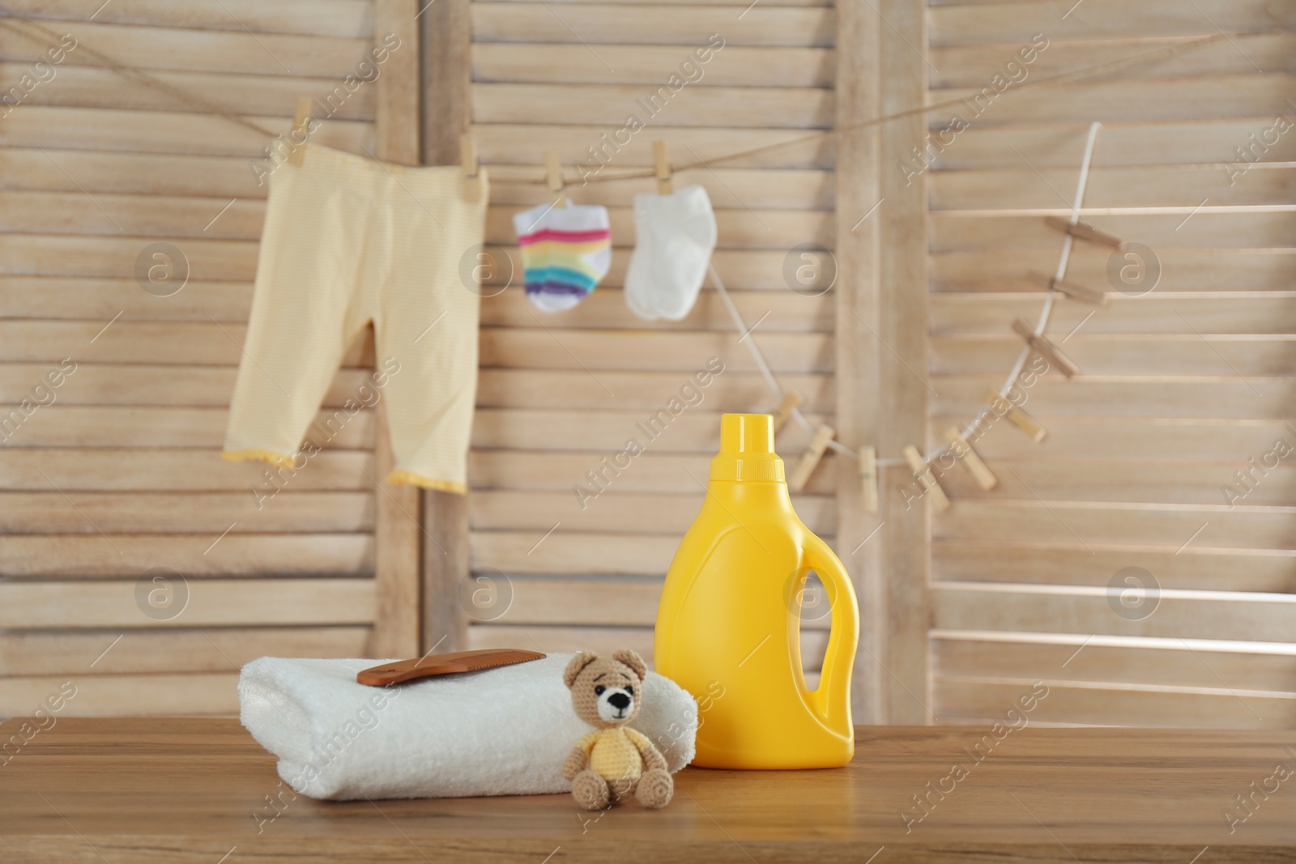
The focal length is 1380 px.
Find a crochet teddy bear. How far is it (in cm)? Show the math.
Location: (612, 734)
Endpoints: (596, 654), (624, 796)
Size in the image = sqrt((624 - 596)^2 + (796 - 654)^2) = 145 px
True size: about 10.0 cm
Distance = focal length * true size / size in the image = 1380 * 10.0 / 145 = 95.2 cm
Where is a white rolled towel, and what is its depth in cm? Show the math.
Location: (437, 728)
Endpoints: (243, 721), (693, 732)
Size in the image = sqrt((693 - 243)^2 + (732 - 721)^2) = 450 px
True size: about 31.6 cm
Distance = focal length * true size / size in the image = 1380 * 31.6 / 450 = 96.9 cm
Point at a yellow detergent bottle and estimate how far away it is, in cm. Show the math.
Location: (755, 617)
Endpoints: (731, 414), (775, 767)
Size in the image = sqrt((775 - 731)^2 + (767 - 414)^2) = 356 px
True size: about 27.0 cm
Distance = focal length * true size / size in the image = 1380 * 27.0 / 356 = 104.7 cm
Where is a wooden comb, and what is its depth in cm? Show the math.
Location: (444, 665)
Endpoints: (355, 678), (543, 654)
Size in the image = sqrt((543 - 355)^2 + (678 - 654)^2) = 190 px
True size: about 14.2 cm
Distance = focal length * true size / size in the image = 1380 * 14.2 / 190 = 103.1 cm
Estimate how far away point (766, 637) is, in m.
1.034
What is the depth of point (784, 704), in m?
1.037
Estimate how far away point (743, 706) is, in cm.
103.6
